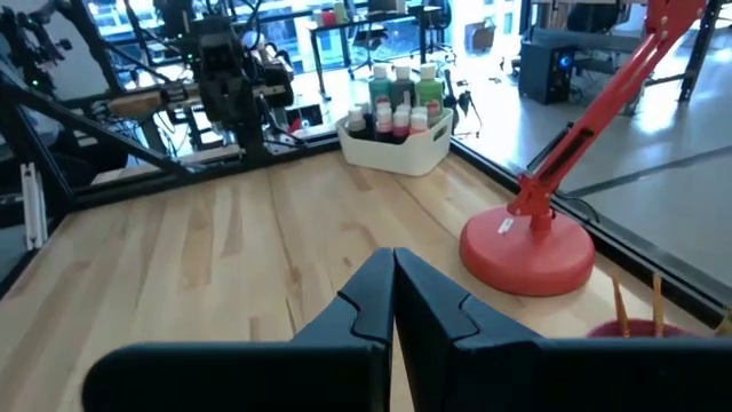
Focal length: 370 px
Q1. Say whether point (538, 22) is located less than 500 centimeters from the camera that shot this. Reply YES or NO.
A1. YES.

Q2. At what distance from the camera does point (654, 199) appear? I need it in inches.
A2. That's 75.7 inches.

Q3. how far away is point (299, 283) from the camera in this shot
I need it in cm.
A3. That's 45.1 centimeters.

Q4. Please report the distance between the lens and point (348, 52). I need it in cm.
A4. I'd estimate 431.2 centimeters.

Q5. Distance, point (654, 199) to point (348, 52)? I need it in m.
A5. Around 3.405 meters.

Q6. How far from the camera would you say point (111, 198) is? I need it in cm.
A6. Somewhere near 71.0 centimeters.

